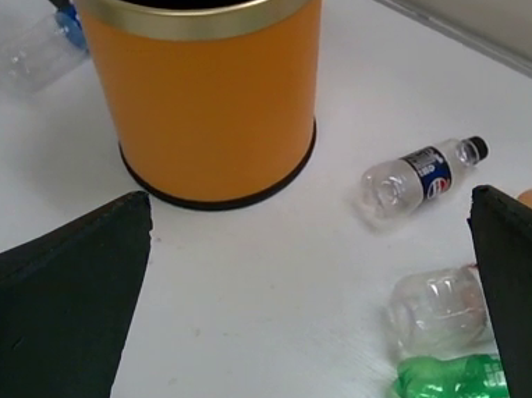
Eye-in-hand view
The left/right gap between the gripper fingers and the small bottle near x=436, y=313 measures 3.9 in right.
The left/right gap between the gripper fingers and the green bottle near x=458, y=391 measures 4.4 in right.
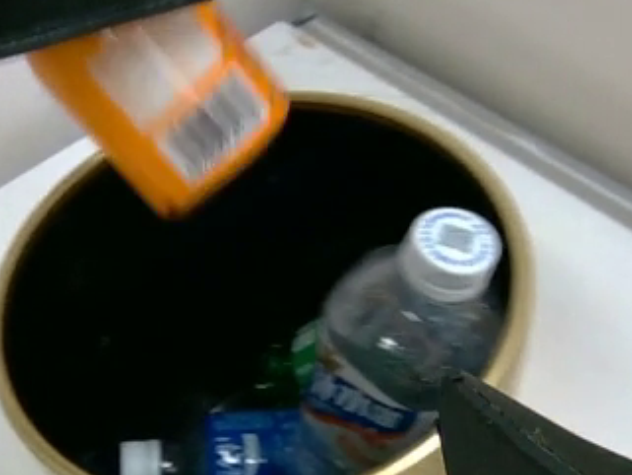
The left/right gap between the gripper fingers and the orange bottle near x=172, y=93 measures 0.5 in left.
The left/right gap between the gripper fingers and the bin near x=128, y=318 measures 2.2 in left.
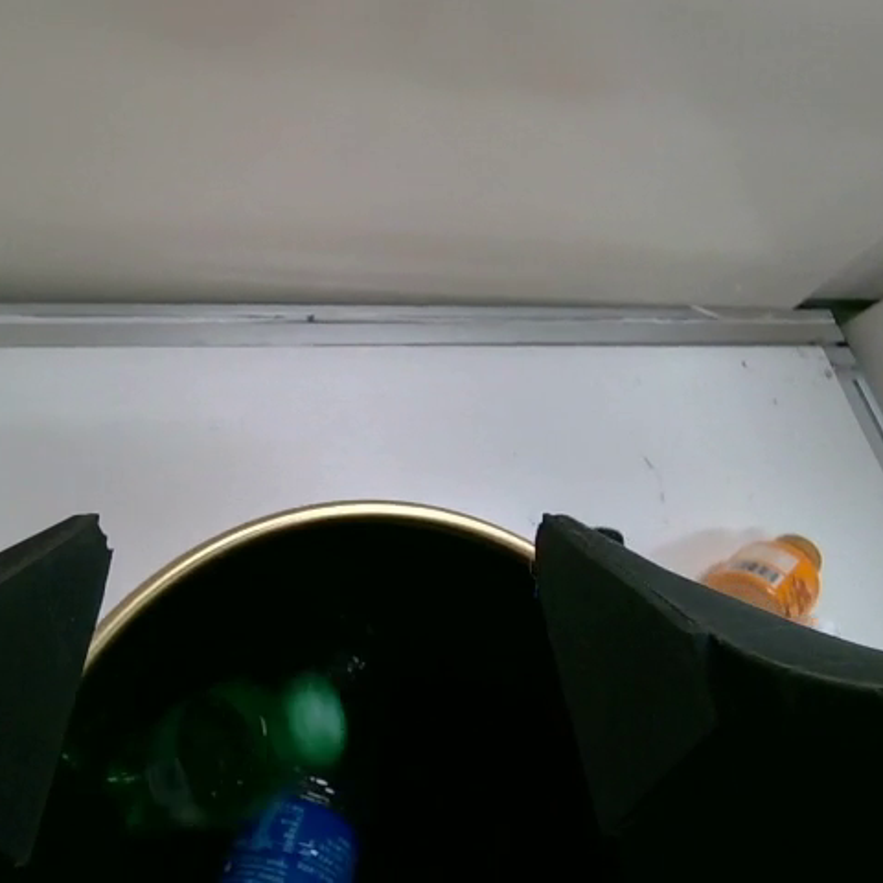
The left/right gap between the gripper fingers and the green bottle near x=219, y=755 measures 2.1 in left.
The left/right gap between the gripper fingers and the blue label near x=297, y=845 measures 0.6 in left.
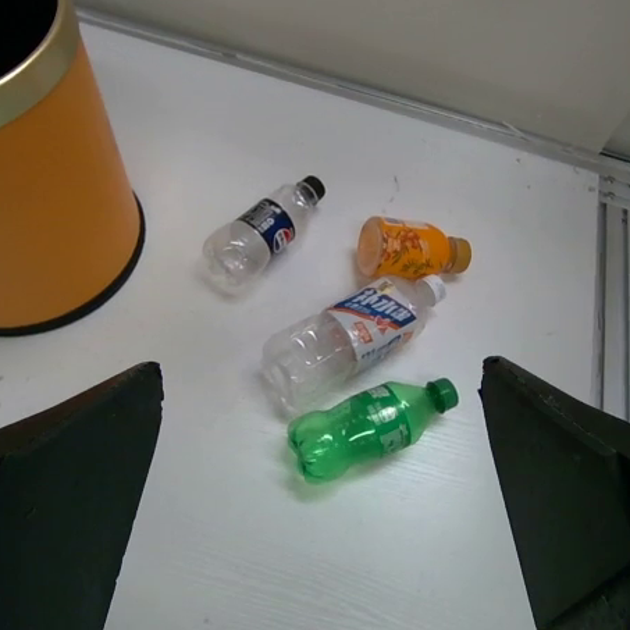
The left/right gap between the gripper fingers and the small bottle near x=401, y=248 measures 2.6 in right.
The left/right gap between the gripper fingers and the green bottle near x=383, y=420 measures 1.7 in right.
